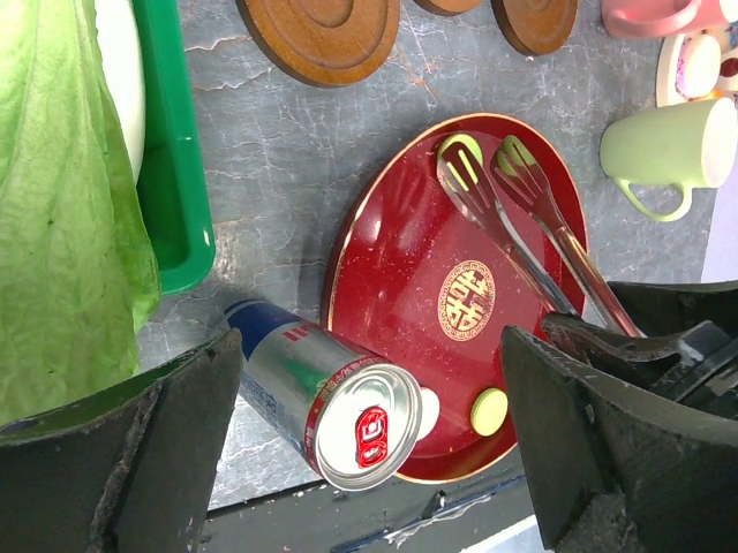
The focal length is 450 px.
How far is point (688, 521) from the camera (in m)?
0.062
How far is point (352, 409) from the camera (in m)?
0.169
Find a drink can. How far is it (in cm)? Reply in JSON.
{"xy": [337, 400], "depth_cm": 16.4}
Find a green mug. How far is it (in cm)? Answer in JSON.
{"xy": [680, 146], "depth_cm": 41.2}
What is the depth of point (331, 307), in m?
0.288
